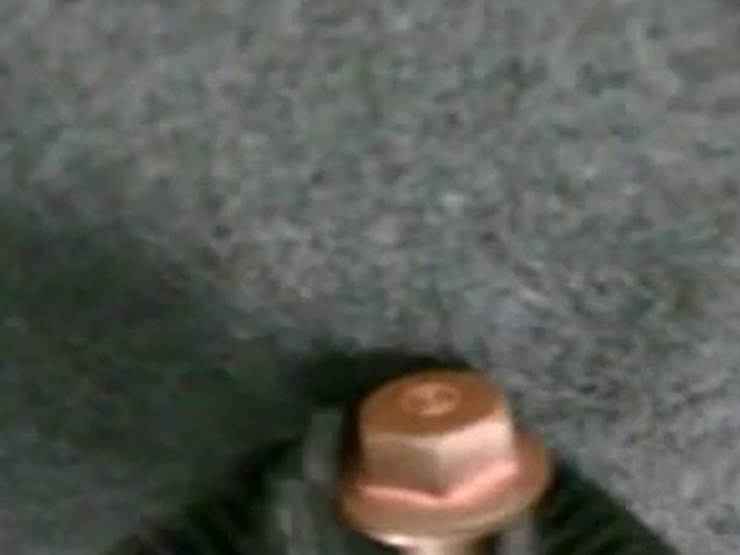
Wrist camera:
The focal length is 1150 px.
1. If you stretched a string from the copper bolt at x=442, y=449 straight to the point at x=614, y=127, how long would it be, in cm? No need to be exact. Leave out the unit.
4
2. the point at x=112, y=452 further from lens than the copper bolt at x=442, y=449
Yes.
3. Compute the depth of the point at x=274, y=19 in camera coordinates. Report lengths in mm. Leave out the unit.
115
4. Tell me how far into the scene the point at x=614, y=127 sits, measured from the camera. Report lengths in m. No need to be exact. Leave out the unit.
0.12
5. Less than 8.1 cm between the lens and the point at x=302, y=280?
No.
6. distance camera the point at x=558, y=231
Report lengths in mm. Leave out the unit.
126
